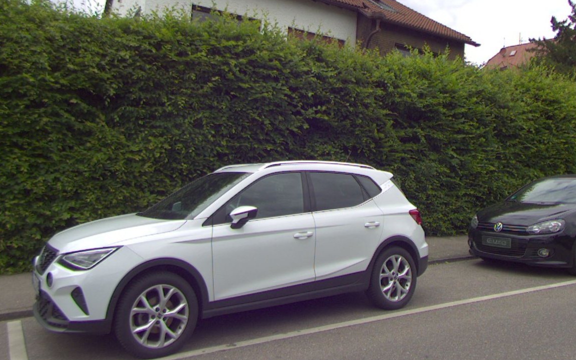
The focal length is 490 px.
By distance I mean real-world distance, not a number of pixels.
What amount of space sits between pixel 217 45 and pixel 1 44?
10.8ft

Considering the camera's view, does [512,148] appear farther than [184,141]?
Yes

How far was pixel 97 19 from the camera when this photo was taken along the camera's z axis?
25.7 ft

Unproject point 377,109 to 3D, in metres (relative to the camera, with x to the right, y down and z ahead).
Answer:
(1.80, -1.38, 9.89)

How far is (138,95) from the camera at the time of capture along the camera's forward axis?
25.7 feet

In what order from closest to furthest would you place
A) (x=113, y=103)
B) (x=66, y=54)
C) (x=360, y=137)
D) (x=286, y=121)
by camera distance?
(x=66, y=54), (x=113, y=103), (x=286, y=121), (x=360, y=137)

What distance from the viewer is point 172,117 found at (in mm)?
7986

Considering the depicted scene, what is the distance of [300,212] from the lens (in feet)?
15.4

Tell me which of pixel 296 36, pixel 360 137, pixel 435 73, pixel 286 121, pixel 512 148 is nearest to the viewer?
pixel 286 121

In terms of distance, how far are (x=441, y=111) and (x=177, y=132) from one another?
619 cm

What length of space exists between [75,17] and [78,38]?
1.78ft

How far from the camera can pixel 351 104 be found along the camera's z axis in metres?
9.67

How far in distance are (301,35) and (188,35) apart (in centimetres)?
225

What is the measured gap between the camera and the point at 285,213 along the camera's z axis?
4.61 meters

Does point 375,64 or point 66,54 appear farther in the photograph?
point 375,64

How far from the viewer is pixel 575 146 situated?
44.5ft

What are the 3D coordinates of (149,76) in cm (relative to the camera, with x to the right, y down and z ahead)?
(-224, -161, 787)

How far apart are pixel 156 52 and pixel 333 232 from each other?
4.88m

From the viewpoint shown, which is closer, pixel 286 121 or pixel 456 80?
pixel 286 121

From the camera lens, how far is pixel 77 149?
7379 millimetres

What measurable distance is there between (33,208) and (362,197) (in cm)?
477

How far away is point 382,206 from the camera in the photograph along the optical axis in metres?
5.35

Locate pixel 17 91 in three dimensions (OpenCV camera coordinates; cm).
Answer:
(-396, -125, 715)
